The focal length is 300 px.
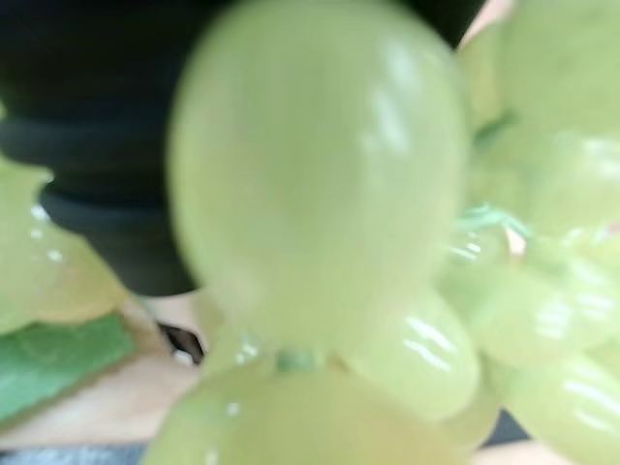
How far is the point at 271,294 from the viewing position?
64 mm

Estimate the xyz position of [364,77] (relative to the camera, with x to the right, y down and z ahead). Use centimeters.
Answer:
(1.1, -2.7, 5.0)

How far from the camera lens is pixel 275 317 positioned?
6.7 centimetres

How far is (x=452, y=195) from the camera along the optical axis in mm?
70

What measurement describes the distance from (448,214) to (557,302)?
0.032m

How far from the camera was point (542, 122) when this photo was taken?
0.223 ft

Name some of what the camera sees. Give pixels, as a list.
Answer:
- grapes (320, 223)

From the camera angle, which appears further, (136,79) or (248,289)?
(248,289)

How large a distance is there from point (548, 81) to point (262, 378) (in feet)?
0.287

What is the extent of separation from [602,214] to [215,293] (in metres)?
0.090

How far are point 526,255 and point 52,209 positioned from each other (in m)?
0.106

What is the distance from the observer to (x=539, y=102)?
6.6 centimetres

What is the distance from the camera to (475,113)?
77 mm

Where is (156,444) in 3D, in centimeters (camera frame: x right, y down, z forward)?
(-3.0, 4.2, 6.6)

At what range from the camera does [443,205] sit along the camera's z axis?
68mm

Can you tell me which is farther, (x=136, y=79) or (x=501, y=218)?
(x=501, y=218)

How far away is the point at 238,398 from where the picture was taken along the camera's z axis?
6.4 cm
